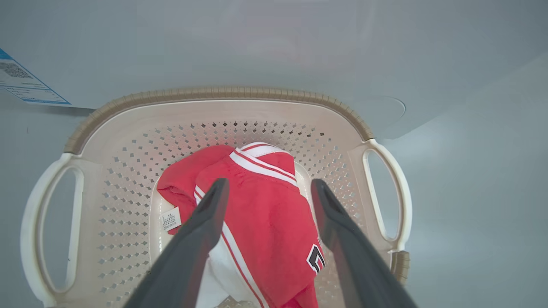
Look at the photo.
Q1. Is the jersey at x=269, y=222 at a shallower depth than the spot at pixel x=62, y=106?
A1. yes

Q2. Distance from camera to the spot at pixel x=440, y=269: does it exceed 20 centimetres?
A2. yes

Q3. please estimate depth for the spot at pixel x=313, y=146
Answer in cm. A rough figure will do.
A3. 28

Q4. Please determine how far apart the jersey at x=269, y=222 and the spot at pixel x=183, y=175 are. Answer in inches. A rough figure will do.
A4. 4

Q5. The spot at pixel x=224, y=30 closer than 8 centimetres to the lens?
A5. no

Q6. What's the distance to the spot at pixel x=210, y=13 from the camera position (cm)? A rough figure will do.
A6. 16

